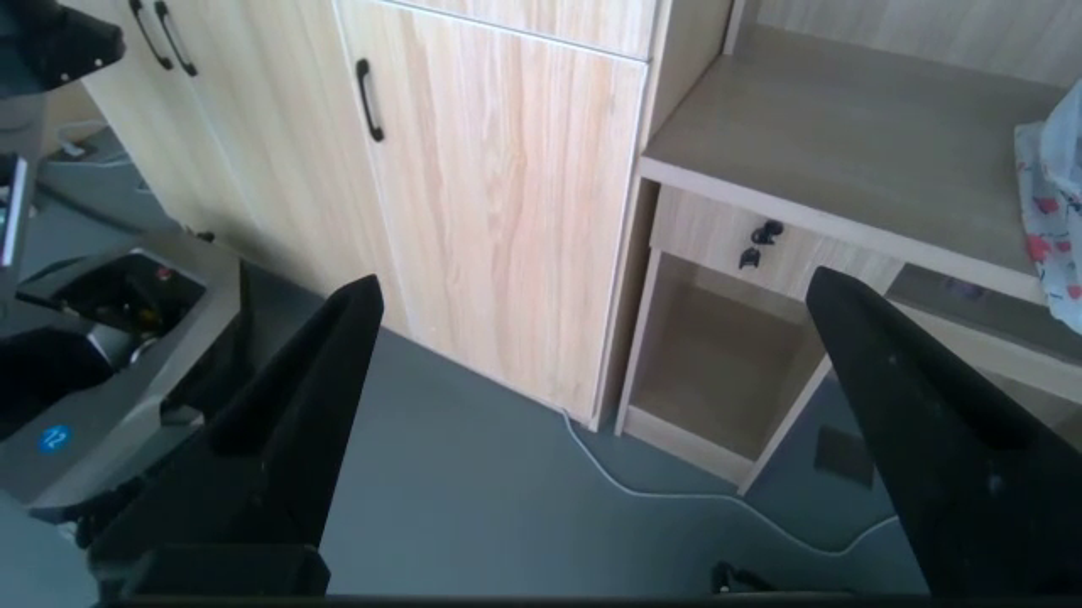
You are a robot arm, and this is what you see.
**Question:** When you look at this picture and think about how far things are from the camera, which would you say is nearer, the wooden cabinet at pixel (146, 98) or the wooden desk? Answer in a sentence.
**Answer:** Between the wooden cabinet at pixel (146, 98) and the wooden desk, the one closer to the camera is the wooden desk.

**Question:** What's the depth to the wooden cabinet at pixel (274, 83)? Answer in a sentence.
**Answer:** The z-distance from the camera to the wooden cabinet at pixel (274, 83) is 0.87 m.

